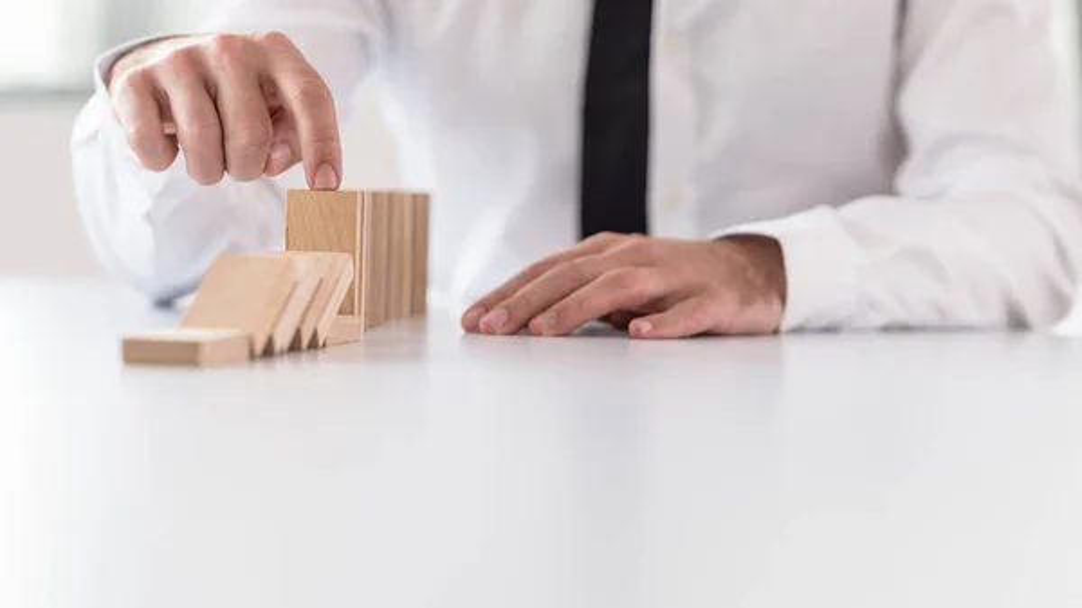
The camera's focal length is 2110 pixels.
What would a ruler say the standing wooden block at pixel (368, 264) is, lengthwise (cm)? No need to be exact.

7 centimetres

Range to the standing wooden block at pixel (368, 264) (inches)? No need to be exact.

45 inches

